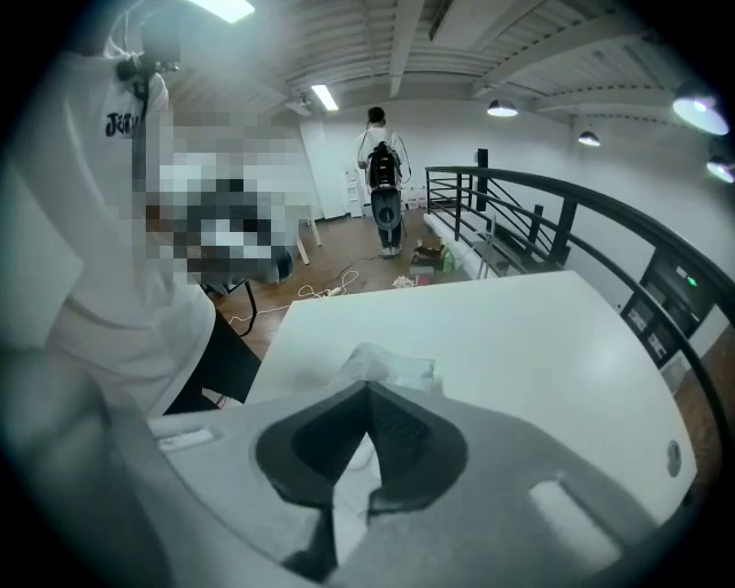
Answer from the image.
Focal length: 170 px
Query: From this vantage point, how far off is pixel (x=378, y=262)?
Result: 7.2 ft
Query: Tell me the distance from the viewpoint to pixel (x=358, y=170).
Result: 11.8 ft
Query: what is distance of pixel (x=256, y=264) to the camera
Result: 0.4 ft
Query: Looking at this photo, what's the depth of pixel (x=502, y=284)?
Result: 1.1 ft
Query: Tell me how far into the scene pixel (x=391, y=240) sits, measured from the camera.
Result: 7.2 ft
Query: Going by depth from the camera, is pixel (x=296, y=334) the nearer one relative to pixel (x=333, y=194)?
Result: yes
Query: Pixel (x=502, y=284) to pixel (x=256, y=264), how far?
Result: 1.5 ft
